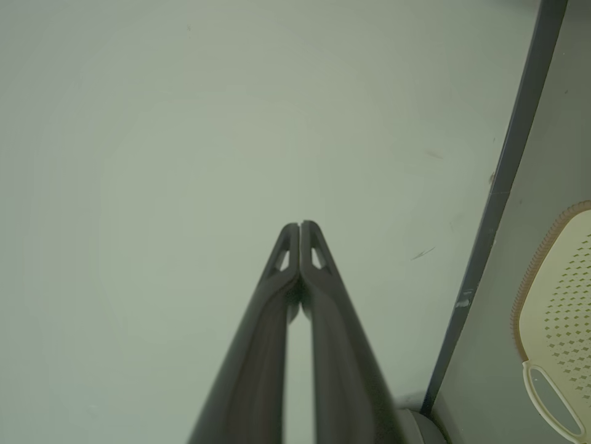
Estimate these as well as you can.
### Depth ordering question: the surface at x=122, y=270 in front of the surface at x=64, y=425 relative to the camera? Answer yes or no.
yes

### how far away is the surface at x=212, y=94 from the camera in this shot
46 centimetres

### How far do you reckon the surface at x=441, y=54 is from the surface at x=445, y=400?
108 centimetres

